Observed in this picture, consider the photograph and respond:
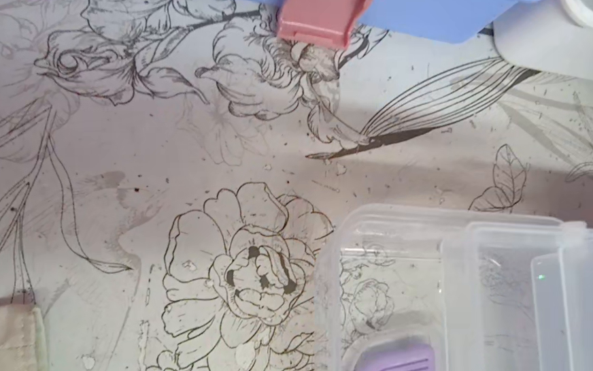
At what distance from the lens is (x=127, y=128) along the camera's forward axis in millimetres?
260

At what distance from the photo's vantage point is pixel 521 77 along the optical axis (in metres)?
0.353

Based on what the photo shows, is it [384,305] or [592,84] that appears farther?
[592,84]

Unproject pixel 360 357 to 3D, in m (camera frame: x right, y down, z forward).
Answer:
(0.038, 0.096, 0.269)

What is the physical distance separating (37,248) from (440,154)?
25.0 centimetres

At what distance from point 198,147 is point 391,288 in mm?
143

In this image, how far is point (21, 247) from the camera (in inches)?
9.15

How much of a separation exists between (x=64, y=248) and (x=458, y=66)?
0.281m

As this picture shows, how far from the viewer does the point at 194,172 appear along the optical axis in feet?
0.871

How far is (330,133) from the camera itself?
0.295 m

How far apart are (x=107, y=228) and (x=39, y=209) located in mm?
35

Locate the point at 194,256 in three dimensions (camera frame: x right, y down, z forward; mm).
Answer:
(-57, 38, 255)

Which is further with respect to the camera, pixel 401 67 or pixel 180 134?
pixel 401 67

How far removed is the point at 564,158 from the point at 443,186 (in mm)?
112

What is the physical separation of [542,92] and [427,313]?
192 millimetres

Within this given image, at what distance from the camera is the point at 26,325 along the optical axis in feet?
0.707

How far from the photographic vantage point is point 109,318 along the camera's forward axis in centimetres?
23.6

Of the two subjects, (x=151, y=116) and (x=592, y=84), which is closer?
(x=151, y=116)

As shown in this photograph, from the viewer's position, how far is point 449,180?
1.028ft

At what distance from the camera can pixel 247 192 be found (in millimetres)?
271

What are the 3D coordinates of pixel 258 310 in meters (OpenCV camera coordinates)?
(-0.022, 0.067, 0.258)

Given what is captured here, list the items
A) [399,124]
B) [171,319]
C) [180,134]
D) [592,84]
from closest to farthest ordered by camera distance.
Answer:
[171,319], [180,134], [399,124], [592,84]

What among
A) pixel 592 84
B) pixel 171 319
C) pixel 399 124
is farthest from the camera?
pixel 592 84
